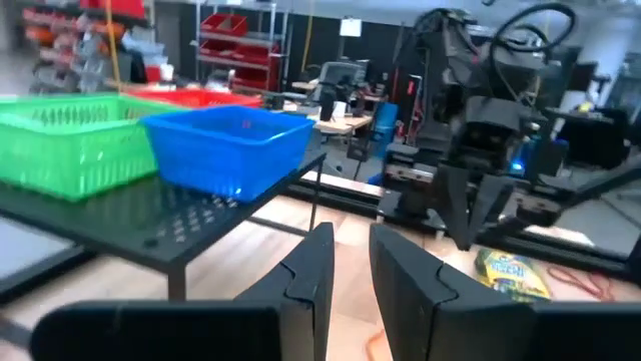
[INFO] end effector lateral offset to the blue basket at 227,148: 8.4cm to the left
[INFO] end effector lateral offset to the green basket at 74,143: 18.0cm to the left
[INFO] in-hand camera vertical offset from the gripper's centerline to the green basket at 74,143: 0.6cm up
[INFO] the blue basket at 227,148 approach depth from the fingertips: 14.8cm
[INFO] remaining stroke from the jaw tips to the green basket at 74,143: 11.8cm
